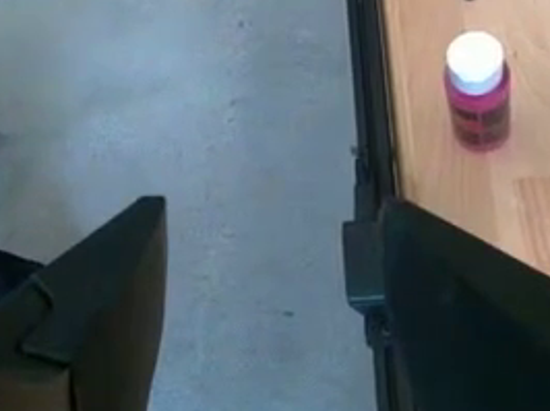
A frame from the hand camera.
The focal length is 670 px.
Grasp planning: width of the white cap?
That'd be about 2.7cm.
